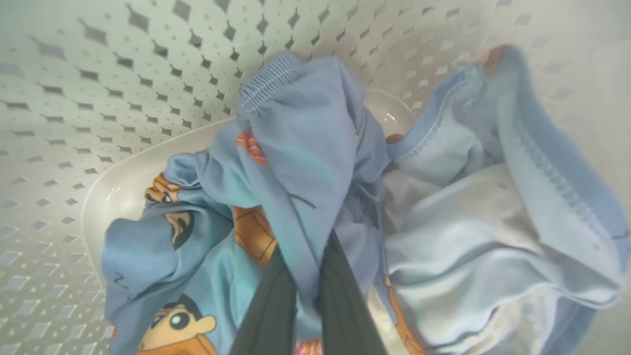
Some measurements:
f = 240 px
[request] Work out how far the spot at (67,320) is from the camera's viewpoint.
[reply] ~12 cm
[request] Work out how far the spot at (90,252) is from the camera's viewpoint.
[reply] ~14 cm
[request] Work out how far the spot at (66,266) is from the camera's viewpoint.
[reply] ~12 cm
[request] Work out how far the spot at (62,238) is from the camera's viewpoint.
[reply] ~12 cm
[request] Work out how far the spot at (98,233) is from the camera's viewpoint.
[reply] ~14 cm
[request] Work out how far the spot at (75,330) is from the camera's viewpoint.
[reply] ~12 cm
